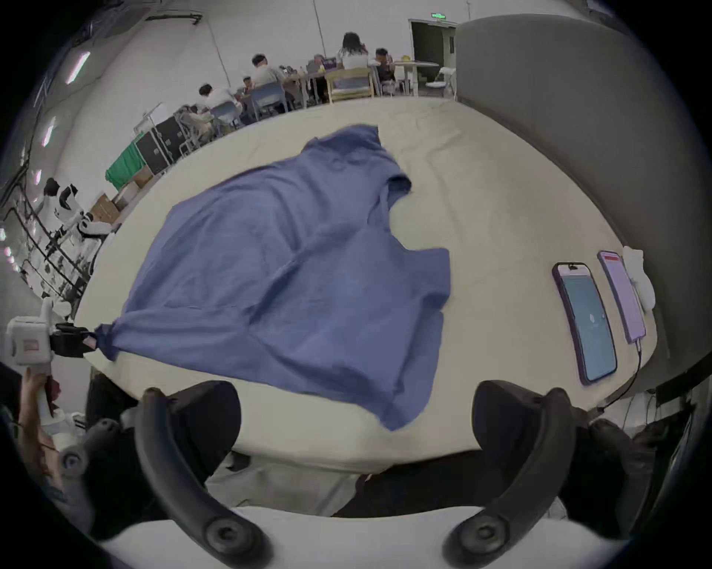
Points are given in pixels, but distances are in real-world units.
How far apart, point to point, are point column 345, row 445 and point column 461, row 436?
10.3 cm.
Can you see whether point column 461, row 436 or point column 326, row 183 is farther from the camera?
Point column 326, row 183.
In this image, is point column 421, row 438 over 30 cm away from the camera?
No.
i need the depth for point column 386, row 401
14.8 cm.
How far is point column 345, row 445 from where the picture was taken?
15.1 cm.
